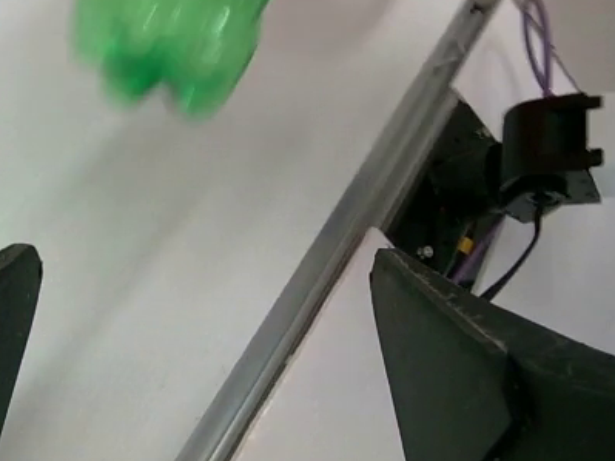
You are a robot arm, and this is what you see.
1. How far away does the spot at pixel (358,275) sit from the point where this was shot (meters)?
0.503 meters
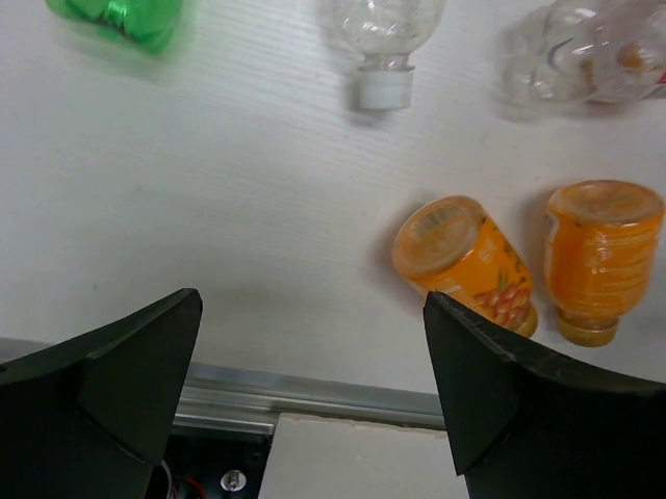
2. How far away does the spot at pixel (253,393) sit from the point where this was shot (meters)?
0.316 meters
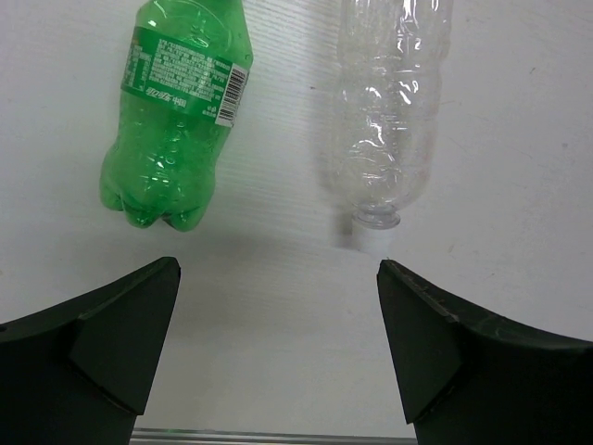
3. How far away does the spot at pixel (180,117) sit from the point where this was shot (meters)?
0.182 meters
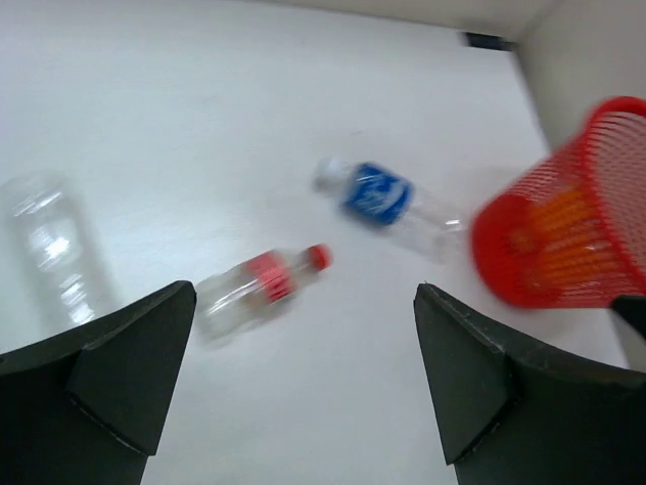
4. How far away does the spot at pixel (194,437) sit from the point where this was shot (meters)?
0.390 meters
